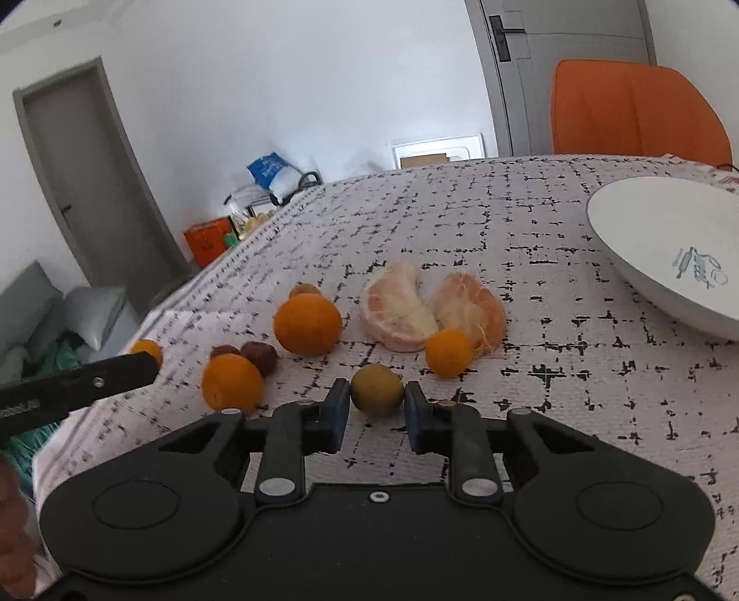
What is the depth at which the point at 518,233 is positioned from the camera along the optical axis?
0.266 meters

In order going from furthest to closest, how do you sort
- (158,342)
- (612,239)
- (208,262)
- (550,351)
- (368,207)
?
(208,262)
(368,207)
(158,342)
(612,239)
(550,351)

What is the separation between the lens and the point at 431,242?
0.940 feet

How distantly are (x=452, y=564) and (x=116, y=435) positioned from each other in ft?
0.892

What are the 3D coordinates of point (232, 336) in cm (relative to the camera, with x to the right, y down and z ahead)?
(-12.0, 2.6, 26.4)

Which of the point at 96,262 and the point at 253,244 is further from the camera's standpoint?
the point at 96,262

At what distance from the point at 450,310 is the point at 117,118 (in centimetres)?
278.8

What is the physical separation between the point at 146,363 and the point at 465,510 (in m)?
0.172

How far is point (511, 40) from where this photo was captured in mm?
1116

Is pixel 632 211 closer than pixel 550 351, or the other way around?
pixel 550 351

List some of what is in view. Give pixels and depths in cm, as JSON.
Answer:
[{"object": "small orange fruit", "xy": [448, 352], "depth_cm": 17.0}, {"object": "greenish-brown round fruit", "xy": [377, 388], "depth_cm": 13.7}, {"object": "white bowl", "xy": [647, 231], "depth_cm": 20.8}]

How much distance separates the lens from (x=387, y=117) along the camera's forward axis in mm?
1570

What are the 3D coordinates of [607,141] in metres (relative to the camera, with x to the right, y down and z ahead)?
(0.465, -0.334, 0.533)

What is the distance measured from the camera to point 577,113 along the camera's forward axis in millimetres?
518

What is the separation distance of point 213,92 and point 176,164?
689 mm

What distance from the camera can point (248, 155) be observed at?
193.2 centimetres

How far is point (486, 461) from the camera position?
0.215ft

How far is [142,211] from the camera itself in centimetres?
210.7
